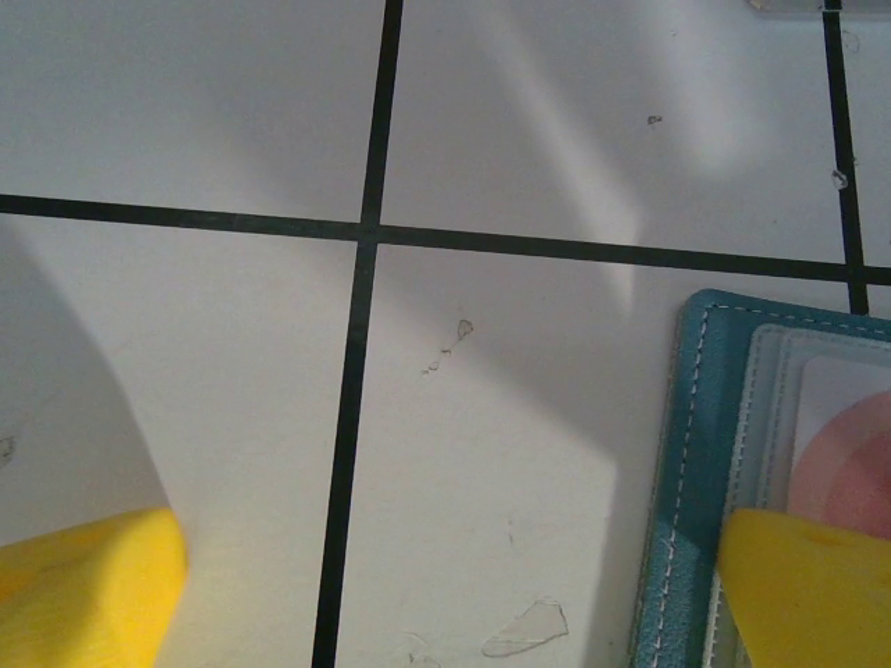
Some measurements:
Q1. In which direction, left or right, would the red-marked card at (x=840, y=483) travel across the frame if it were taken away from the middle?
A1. Right.

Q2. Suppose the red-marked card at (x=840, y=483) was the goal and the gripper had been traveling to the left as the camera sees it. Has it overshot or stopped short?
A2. Overshot.

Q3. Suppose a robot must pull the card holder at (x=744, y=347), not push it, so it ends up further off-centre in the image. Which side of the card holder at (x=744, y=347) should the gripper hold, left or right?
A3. Right.

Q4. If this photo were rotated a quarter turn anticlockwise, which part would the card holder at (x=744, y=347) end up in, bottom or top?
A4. Top.

